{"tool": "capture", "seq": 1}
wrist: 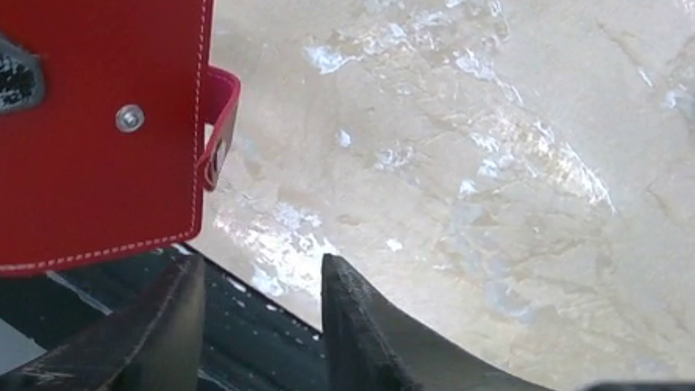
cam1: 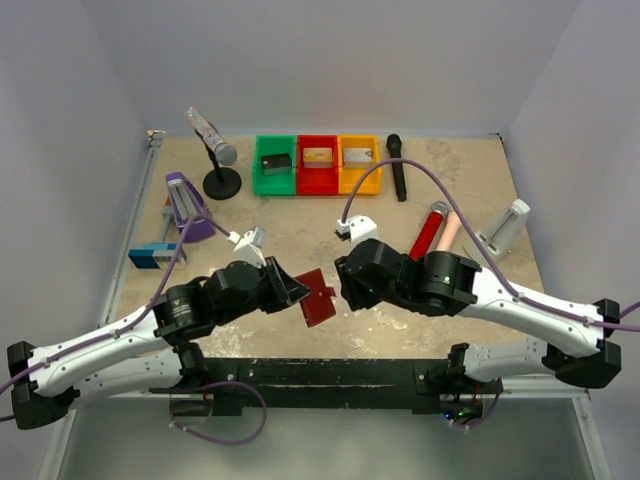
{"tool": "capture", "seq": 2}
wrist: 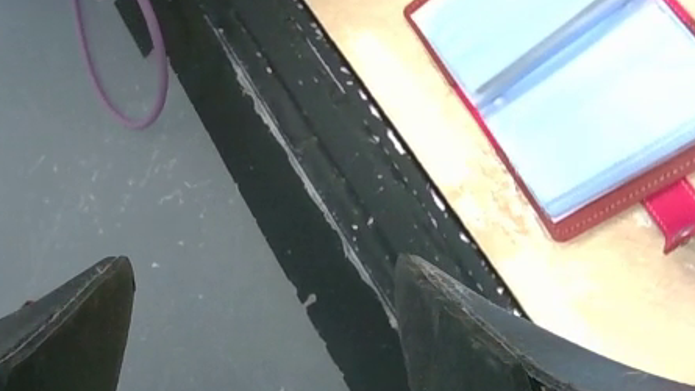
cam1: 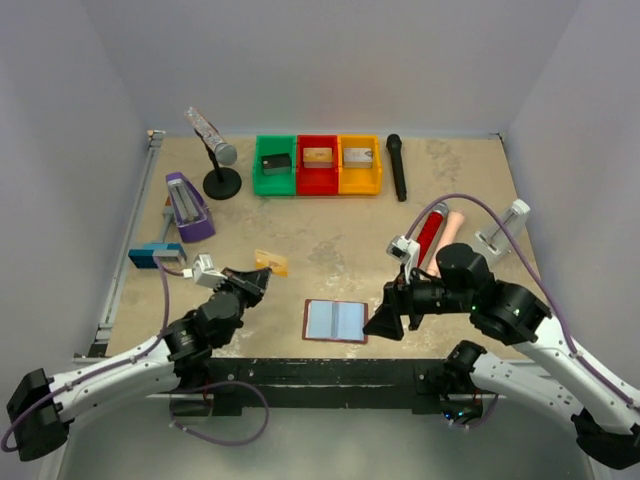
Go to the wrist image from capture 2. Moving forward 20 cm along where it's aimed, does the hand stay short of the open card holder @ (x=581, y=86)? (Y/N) N
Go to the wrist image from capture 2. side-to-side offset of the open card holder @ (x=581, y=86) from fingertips Around 15.4 cm right.
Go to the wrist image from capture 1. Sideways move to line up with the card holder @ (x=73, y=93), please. Something like 5.2 cm left.
